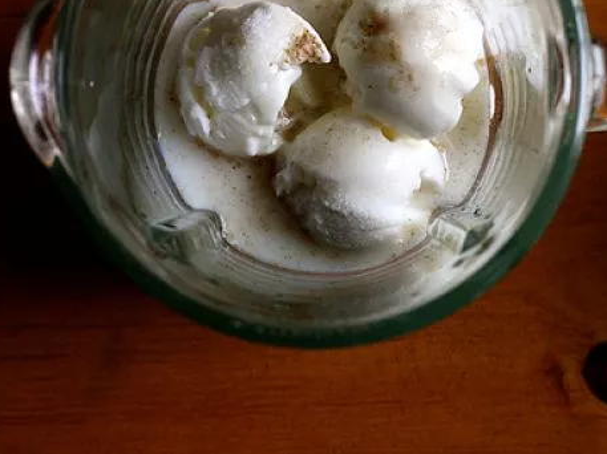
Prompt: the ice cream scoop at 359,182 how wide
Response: My estimate is 50mm.

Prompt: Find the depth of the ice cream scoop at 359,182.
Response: 459mm, roughly.

